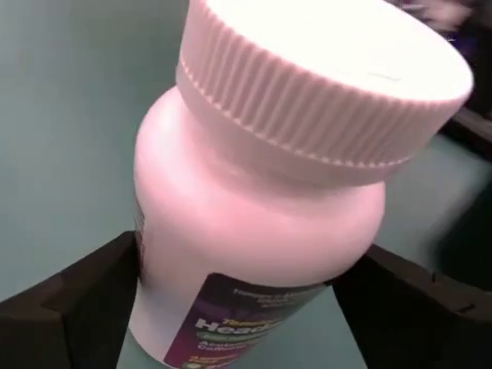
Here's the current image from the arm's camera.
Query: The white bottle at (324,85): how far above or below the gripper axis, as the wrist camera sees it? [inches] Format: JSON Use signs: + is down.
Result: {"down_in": -2}
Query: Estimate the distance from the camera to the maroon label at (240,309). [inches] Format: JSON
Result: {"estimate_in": 3}
